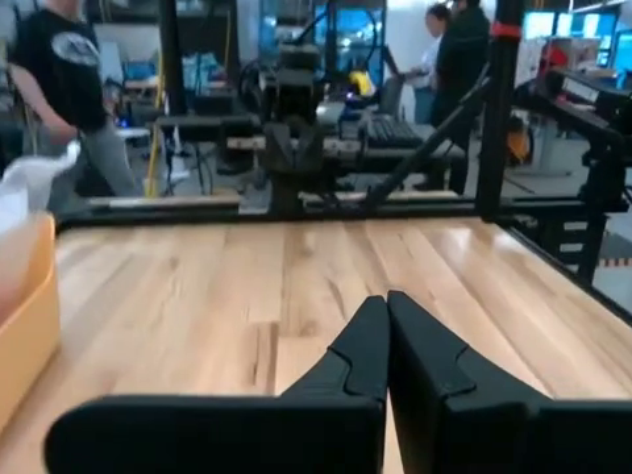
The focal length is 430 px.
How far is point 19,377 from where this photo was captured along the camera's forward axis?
341mm

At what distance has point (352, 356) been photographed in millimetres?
70

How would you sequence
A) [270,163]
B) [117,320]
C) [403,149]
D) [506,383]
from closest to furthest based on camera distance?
[506,383] < [117,320] < [270,163] < [403,149]

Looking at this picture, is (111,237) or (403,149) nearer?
(111,237)

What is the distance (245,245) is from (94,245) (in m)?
0.24

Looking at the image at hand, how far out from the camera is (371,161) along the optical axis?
1.14 metres

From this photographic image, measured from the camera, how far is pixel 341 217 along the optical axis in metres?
0.76

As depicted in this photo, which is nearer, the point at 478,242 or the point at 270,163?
the point at 270,163

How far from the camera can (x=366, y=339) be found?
3.02 inches

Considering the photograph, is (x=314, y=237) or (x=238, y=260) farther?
(x=314, y=237)

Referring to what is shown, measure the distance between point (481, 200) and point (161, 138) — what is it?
88.0cm

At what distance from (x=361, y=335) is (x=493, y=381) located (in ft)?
0.08

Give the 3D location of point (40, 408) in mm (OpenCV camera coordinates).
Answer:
(-220, 138, 354)

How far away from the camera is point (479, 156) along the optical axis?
73.1 centimetres

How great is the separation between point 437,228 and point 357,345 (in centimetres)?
66.6

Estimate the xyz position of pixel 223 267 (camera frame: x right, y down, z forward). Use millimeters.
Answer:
(-124, 42, 588)

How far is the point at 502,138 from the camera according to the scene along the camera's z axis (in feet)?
2.30

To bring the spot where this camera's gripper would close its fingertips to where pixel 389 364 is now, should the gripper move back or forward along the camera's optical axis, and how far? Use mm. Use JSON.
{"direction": "back", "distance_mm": 37}

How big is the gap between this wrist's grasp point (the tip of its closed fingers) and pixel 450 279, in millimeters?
457

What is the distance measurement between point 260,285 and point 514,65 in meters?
0.53

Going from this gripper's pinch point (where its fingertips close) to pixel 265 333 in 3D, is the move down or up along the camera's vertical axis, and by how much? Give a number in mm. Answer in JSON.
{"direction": "down", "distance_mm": 79}

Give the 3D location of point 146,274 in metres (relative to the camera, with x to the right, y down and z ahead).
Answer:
(-0.222, 0.050, 0.580)

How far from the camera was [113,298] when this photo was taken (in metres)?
0.52

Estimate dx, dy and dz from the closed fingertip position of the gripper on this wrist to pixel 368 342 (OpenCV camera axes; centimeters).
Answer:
(-0.9, -0.2, -3.4)

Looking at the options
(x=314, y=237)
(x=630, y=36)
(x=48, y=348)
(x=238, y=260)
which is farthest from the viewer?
(x=630, y=36)

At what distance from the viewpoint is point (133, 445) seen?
0.121ft

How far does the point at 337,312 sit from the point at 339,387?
0.42 metres
